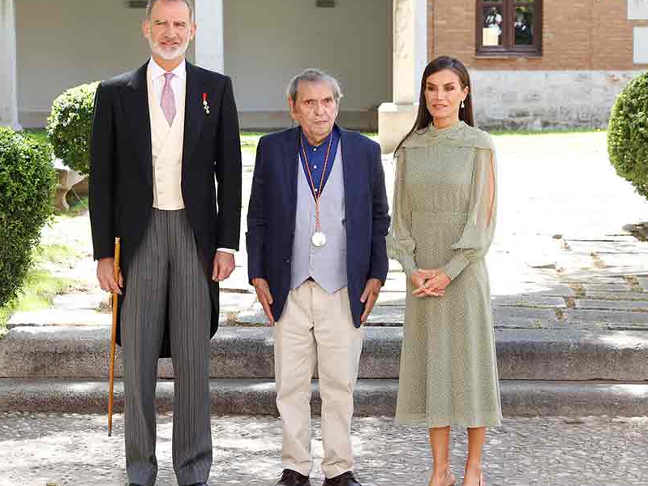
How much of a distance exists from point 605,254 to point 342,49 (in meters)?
15.3

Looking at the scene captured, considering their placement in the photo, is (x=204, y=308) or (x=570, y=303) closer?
(x=204, y=308)

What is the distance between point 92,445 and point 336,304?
5.01ft

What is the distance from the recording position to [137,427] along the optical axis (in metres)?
4.70

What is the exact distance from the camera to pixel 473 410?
15.1 ft

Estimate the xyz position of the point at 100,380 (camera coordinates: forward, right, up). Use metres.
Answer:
(6.27, -1.12, -0.69)

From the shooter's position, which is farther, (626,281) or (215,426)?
(626,281)

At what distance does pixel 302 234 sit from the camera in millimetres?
4652

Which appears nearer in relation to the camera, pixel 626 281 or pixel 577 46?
pixel 626 281

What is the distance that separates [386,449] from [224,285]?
9.40 ft

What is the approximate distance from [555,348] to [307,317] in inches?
78.1

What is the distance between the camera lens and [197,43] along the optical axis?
62.0 feet

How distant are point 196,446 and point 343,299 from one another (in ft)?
2.61

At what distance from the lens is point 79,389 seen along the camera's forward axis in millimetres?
6116

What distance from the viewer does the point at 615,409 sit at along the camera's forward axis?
597 centimetres

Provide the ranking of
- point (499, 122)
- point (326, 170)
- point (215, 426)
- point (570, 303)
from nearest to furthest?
point (326, 170) < point (215, 426) < point (570, 303) < point (499, 122)

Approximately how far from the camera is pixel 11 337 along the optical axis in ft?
21.0

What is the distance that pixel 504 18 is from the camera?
77.3 feet

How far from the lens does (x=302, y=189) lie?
4.66 meters

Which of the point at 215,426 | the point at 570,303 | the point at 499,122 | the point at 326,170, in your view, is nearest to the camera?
the point at 326,170

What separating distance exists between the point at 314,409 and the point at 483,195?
1831mm

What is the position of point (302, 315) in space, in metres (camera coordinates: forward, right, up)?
(4.67, -0.08, -0.27)

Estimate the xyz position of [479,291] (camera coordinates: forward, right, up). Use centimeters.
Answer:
(464, 57, -18)
